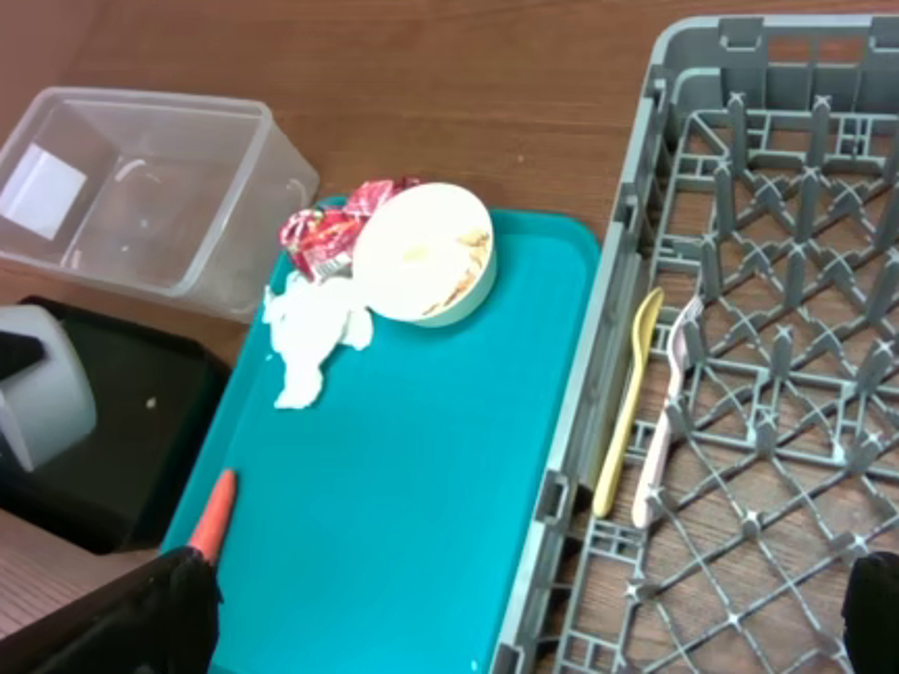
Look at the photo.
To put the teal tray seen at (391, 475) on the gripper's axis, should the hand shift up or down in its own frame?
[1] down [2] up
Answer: 1
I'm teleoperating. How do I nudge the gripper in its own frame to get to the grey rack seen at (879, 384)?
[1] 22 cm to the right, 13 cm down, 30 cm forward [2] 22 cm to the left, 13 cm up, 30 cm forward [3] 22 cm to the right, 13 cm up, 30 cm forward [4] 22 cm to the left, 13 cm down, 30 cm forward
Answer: 1
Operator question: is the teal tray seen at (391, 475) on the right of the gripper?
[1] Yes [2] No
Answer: 2
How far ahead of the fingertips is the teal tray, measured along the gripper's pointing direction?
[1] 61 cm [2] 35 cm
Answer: 2
